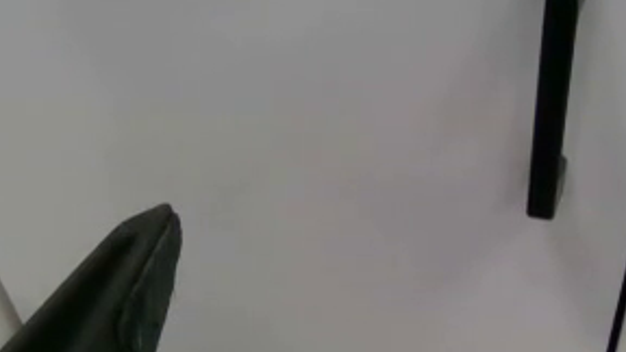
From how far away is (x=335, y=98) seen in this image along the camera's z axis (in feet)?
0.892

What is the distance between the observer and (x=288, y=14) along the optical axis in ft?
0.859

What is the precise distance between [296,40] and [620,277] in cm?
15.0

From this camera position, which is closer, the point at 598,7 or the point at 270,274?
the point at 598,7

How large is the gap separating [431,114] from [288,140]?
0.066 m

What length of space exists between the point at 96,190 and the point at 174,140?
7.1cm

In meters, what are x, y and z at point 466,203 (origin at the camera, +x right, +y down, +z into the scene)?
(0.060, 0.011, 0.270)

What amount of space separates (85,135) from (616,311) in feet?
0.826

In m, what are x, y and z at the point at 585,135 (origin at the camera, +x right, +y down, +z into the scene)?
(0.092, -0.014, 0.232)

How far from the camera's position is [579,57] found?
21.9cm

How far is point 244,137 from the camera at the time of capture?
0.305 metres

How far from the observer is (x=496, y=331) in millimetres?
300

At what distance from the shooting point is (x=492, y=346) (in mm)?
306

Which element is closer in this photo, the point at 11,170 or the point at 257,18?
the point at 257,18

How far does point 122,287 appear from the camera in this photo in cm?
10.1

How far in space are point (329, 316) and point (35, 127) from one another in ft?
0.555

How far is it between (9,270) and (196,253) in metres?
0.161

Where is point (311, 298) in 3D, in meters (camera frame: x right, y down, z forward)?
(0.000, 0.060, 0.343)

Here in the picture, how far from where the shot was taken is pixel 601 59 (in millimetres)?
217

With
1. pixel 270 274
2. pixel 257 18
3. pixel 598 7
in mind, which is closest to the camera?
pixel 598 7

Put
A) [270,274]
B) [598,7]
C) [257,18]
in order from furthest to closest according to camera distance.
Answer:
[270,274] > [257,18] > [598,7]

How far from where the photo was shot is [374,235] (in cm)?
30.1
